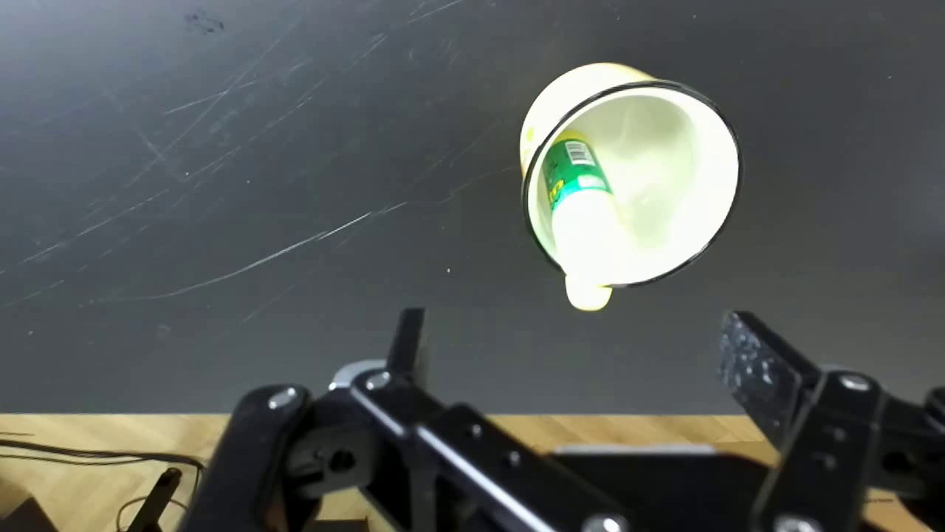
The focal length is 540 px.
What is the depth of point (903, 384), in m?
0.407
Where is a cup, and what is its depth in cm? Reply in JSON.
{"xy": [658, 131], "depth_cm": 30.1}
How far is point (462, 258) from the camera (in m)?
0.353
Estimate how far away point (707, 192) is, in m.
0.259
